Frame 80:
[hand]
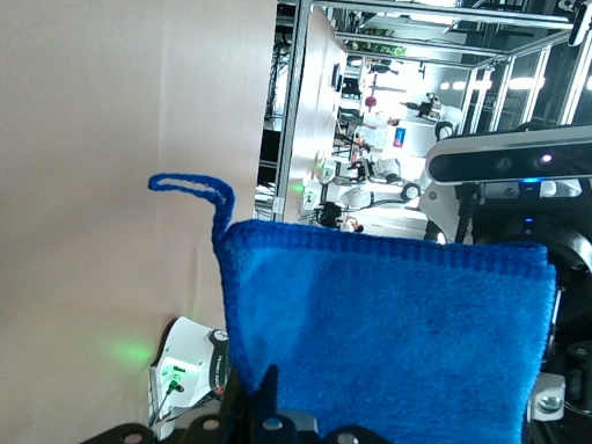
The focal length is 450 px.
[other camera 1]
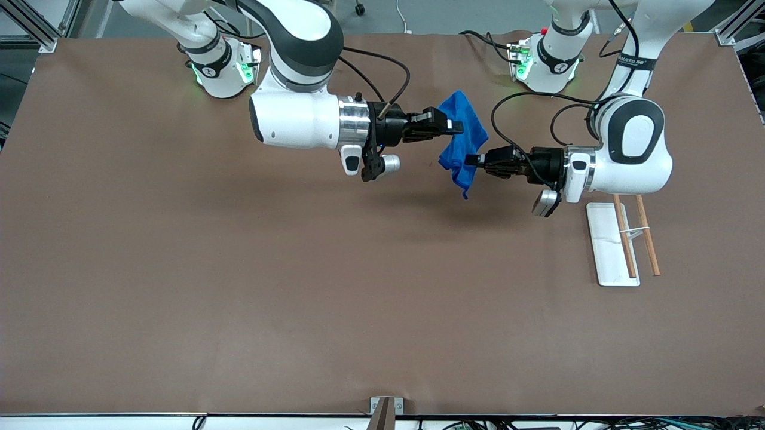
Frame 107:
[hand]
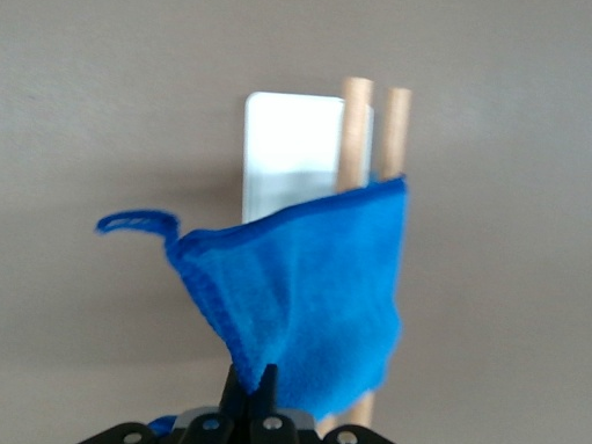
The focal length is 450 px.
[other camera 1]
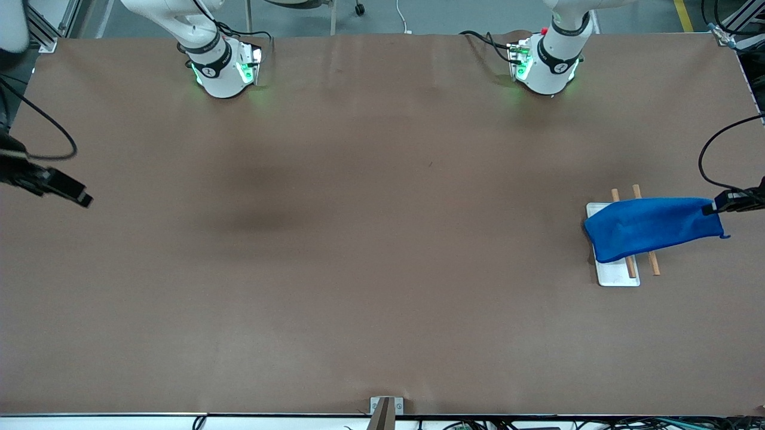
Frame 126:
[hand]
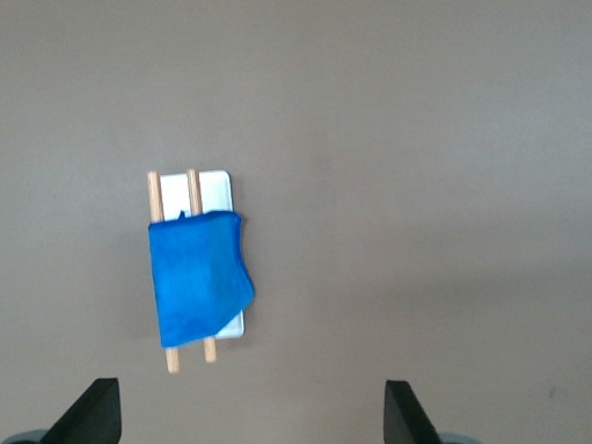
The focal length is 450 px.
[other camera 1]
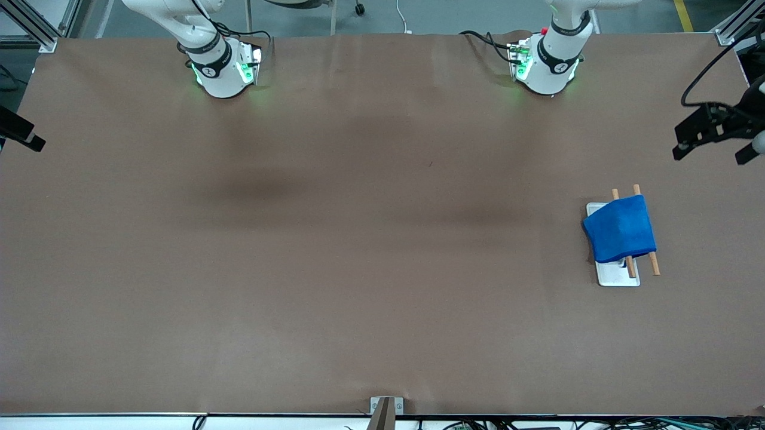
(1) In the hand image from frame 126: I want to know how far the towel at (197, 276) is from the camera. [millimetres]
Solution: about 542 mm
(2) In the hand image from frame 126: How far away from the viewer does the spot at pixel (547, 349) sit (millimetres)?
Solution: about 660 mm
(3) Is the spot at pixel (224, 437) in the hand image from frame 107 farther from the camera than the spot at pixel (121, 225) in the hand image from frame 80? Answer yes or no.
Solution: no
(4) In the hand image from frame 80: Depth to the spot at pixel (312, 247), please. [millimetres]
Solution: about 164 mm
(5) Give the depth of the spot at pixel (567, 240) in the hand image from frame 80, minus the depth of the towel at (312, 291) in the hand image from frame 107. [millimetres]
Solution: 91 mm
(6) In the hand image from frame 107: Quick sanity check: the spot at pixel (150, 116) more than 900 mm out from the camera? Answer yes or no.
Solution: no
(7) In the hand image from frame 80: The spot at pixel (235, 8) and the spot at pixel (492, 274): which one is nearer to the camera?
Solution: the spot at pixel (492, 274)
